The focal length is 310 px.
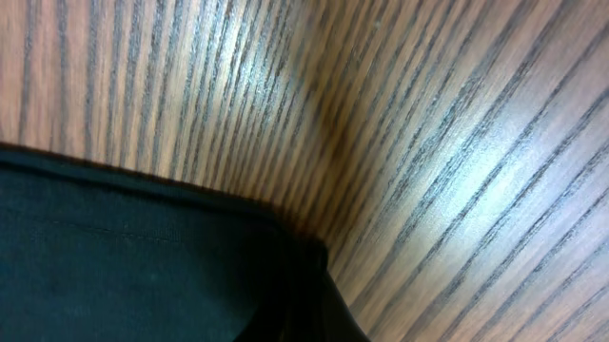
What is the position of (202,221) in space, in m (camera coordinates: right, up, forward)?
(-0.029, -0.015, 0.088)

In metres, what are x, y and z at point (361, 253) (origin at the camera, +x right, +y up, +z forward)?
(0.017, -0.025, 0.091)

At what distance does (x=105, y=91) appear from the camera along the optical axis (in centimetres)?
7.7

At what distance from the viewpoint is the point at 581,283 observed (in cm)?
8.9

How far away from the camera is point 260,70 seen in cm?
7.1

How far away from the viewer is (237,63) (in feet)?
0.23

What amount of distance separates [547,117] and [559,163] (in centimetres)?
1.3

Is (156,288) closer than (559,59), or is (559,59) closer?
(559,59)

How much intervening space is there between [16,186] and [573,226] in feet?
0.51

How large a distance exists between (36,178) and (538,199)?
0.447 ft

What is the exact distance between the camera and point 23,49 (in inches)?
2.93

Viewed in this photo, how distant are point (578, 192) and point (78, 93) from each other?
12.9cm

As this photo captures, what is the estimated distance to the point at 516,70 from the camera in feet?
0.22

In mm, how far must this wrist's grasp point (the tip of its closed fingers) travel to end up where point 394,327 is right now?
37

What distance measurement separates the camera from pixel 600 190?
77 mm

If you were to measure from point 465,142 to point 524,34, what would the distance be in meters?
0.03

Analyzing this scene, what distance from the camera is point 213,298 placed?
101mm

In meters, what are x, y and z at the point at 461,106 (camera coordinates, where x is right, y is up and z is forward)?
(0.037, 0.015, 0.071)

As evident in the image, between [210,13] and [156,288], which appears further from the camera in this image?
[156,288]

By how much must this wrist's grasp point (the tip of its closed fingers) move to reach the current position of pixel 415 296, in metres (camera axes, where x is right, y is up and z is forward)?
(0.036, -0.005, 0.002)

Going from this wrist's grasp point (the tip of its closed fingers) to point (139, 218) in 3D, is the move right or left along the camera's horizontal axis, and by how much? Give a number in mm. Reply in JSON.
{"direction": "left", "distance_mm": 47}

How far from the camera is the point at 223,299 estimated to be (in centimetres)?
10.1

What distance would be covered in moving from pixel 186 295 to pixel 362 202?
66 mm

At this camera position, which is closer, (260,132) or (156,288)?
(260,132)

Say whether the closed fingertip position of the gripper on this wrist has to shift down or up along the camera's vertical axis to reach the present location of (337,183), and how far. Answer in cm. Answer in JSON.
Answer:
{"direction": "up", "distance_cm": 3.1}
